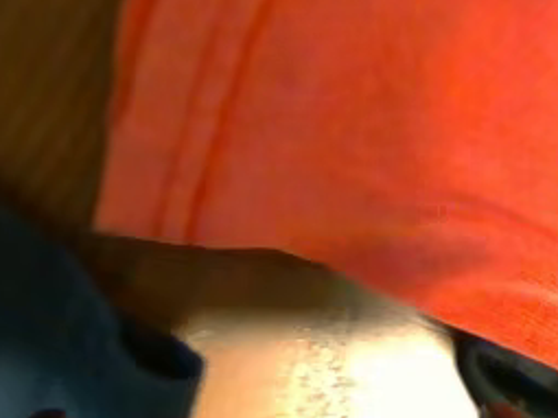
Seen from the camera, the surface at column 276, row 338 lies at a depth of 14.2 centimeters.
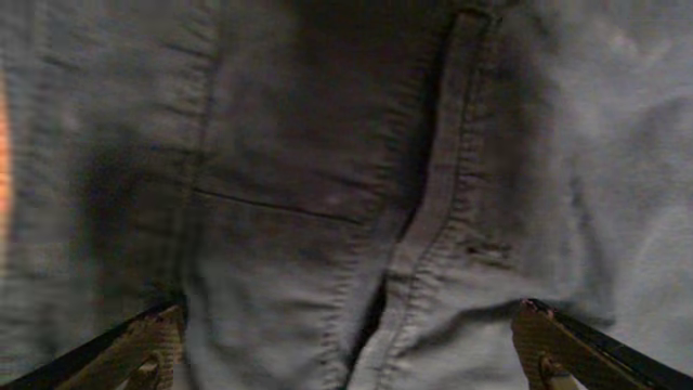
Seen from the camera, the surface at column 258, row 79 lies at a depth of 11.7 centimeters.
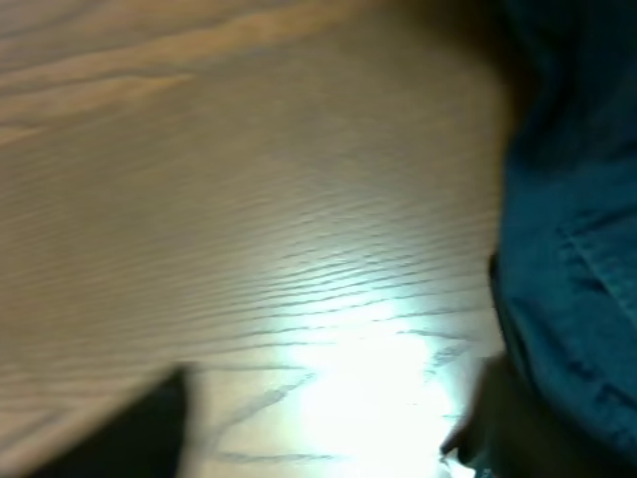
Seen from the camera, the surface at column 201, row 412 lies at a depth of 28.2 centimeters.
